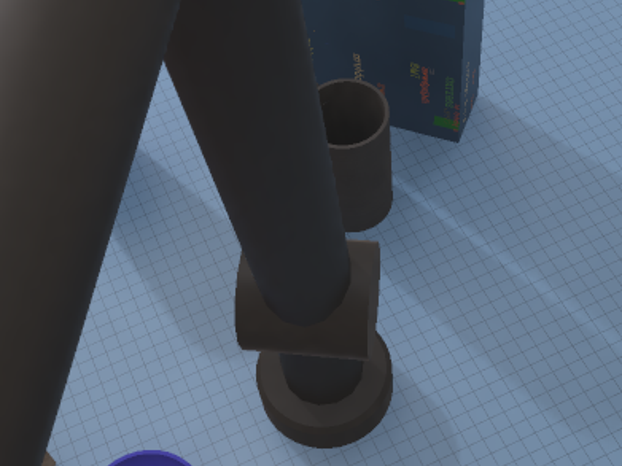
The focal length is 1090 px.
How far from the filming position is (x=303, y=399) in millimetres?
775

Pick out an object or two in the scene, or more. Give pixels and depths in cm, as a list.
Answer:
- mug (361, 161): 80.8 cm

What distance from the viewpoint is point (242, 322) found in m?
0.669

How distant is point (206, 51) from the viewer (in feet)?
1.274

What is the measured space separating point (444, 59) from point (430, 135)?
0.102 metres

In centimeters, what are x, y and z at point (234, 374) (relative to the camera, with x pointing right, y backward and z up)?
(-5.8, -83.0, -10.8)

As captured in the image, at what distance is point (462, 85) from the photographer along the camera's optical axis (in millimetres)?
865

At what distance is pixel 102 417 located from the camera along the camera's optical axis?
82.0 cm

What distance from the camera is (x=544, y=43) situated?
3.202ft

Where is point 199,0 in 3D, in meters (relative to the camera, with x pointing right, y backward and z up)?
(-0.037, -0.360, 0.077)

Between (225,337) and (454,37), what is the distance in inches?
11.33

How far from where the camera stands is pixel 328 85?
825 millimetres

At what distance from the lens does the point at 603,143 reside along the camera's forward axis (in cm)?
91.3

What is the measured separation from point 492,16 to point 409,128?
149 mm
